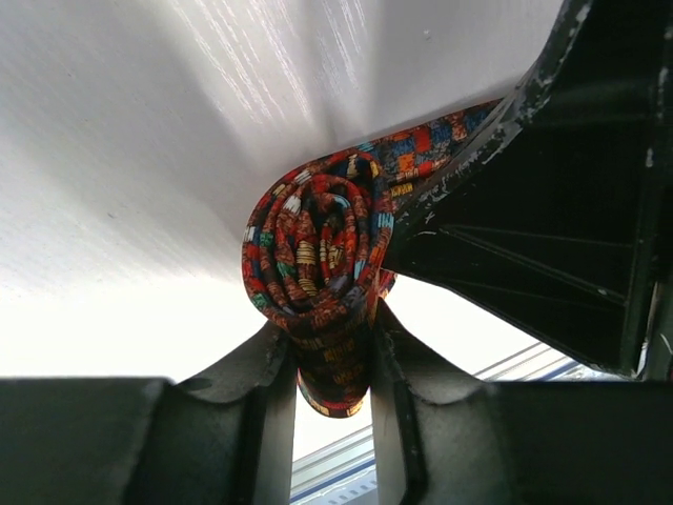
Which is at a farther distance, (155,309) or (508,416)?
(155,309)

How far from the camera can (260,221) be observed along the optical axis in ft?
0.42

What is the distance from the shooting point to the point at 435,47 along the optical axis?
0.13 metres

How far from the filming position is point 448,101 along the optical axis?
0.14 meters

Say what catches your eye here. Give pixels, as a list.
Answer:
- patterned tie (315,247)

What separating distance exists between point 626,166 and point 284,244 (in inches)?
3.39

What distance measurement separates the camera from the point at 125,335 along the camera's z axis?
6.81 inches

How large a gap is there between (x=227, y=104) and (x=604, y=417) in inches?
4.75

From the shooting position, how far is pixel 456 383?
0.07 m

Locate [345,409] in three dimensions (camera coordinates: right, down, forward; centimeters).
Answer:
(0.2, 5.0, 13.4)

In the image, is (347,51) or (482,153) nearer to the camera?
(482,153)

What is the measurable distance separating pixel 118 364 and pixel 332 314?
0.426 ft

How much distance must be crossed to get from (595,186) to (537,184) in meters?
0.01

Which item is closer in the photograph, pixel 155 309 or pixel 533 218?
pixel 533 218

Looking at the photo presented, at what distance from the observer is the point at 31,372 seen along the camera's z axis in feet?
0.56

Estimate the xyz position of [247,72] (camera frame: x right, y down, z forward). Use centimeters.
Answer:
(-2.7, -5.3, 11.8)

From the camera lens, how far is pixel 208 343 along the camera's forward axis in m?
0.19

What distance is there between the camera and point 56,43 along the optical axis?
10.0 cm
